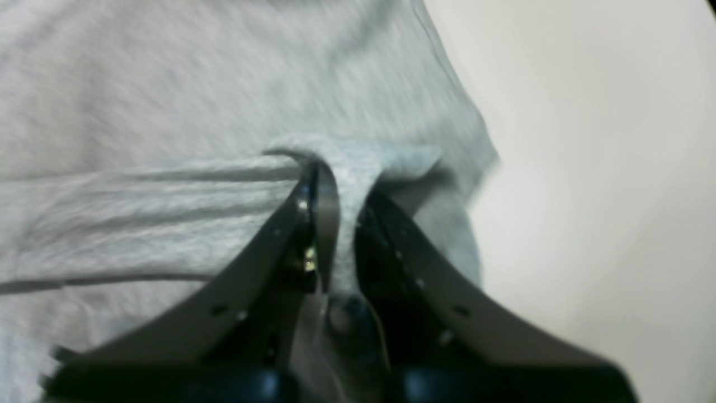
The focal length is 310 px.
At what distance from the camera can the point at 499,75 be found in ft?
0.540

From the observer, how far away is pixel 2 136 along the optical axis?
0.555 ft

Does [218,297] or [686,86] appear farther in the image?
[686,86]

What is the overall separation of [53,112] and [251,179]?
129 mm

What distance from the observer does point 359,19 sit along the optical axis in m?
0.176

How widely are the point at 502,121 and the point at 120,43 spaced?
220 mm

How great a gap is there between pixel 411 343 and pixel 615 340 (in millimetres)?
126

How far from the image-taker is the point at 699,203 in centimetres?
14.8

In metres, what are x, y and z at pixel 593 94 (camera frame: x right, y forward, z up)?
(0.124, 0.161, 0.057)

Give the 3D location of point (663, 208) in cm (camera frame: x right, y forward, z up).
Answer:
(14.9, 14.8, -0.3)

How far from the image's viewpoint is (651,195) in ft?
0.488

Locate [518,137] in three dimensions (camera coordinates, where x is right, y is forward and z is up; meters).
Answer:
(0.082, 0.156, 0.033)

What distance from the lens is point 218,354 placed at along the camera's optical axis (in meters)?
0.049

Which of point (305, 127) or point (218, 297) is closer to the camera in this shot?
point (218, 297)

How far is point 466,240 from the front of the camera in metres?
0.144

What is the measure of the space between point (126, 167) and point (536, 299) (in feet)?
0.705

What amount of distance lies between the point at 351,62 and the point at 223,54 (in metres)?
0.075

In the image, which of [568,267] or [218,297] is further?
[568,267]

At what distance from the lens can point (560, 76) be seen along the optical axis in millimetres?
163

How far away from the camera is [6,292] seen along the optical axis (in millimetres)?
145

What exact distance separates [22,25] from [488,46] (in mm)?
278
